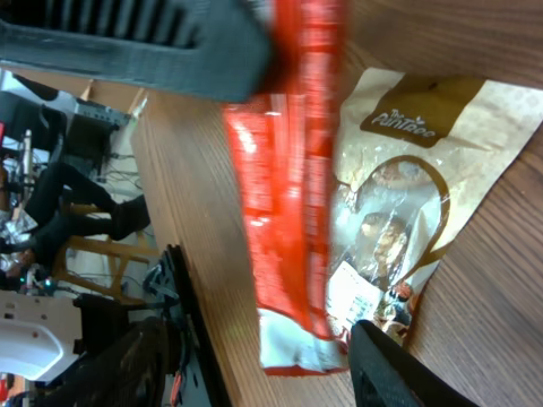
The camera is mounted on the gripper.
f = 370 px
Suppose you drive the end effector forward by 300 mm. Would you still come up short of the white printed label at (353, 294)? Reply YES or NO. NO
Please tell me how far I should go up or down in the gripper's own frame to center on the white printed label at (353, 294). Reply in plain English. The TCP, moving up or down in the gripper frame to center on the white printed label at (353, 294), needs to go 103 mm down.
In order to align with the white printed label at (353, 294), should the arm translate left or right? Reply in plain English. The side of the gripper that the white printed label at (353, 294) is on is the right.
